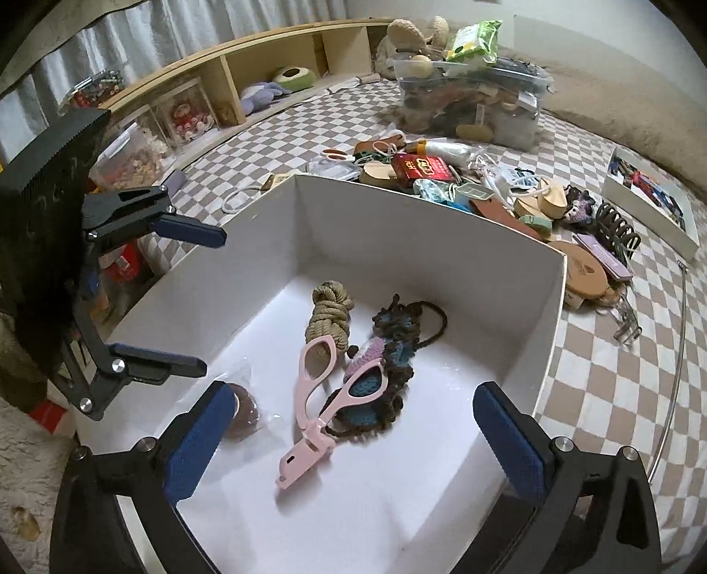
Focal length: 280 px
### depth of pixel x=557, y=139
about 21.6 inches

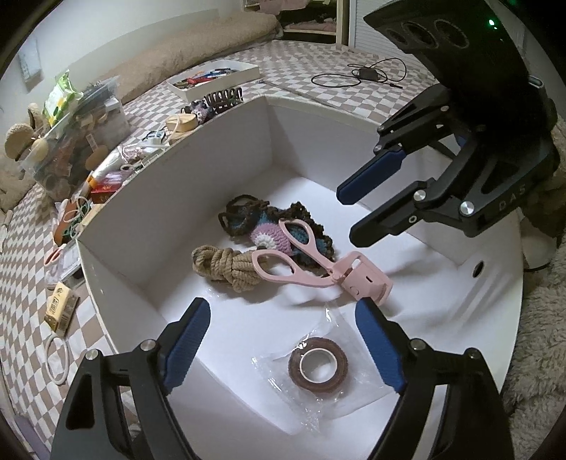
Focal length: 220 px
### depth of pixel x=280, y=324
about 7.7 inches

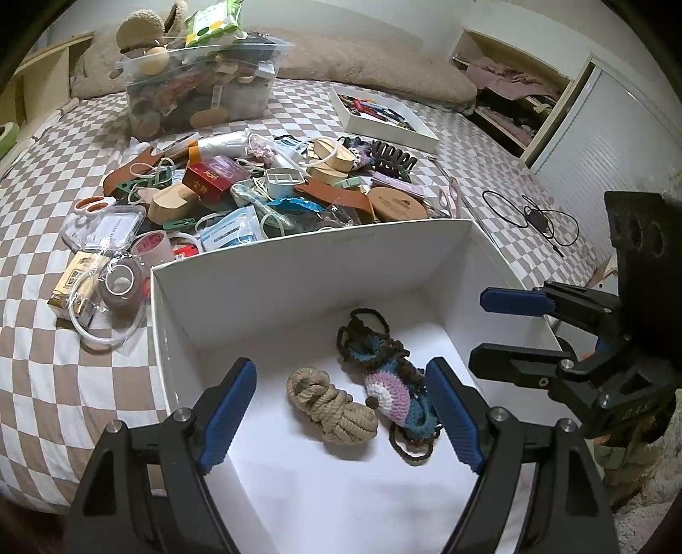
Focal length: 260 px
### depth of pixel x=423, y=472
about 7.4 inches

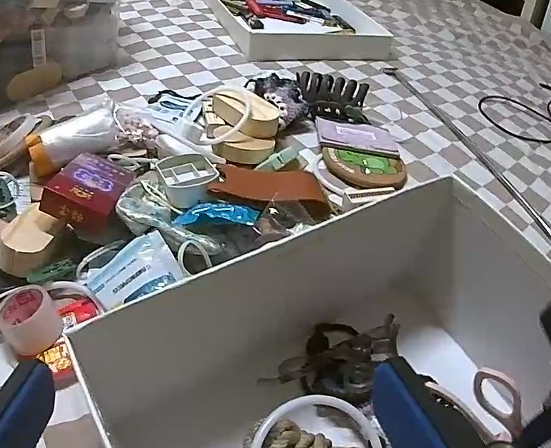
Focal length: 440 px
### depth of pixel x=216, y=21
about 30.2 inches

